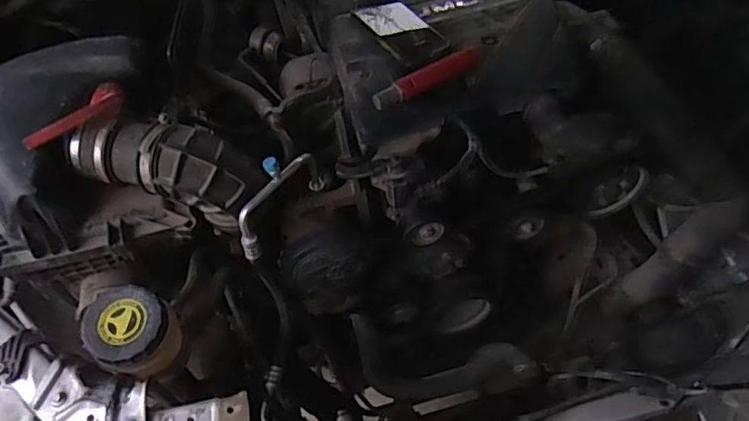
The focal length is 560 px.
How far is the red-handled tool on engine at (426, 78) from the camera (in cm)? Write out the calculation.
Endpoints: (373, 104), (479, 52)
Actual span ≈ 15.8 cm
Span in pixels = sqrt((479 - 373)^2 + (104 - 52)^2) = 118 px
Depth = focal length * actual span / span in pixels = 560 * 15.8 / 118 = 75.0 cm
